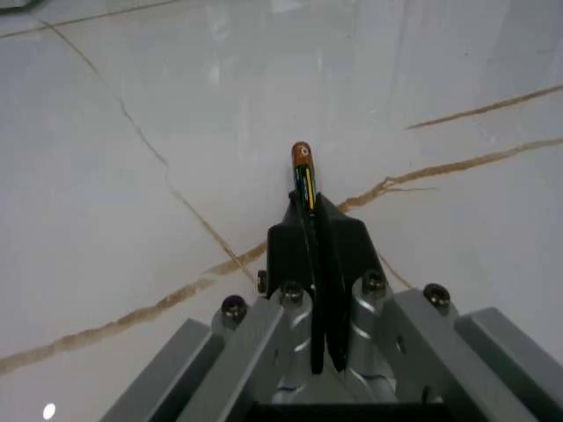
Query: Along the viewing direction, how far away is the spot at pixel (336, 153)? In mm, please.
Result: 146 mm.
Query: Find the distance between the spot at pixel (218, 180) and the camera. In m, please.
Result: 0.141 m.
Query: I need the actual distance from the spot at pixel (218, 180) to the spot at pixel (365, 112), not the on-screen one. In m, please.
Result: 0.088 m.
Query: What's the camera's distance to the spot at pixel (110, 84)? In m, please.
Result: 0.197 m.
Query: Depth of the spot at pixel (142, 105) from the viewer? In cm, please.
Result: 18.0 cm.
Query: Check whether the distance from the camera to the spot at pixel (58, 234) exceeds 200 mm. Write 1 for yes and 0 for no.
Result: 0
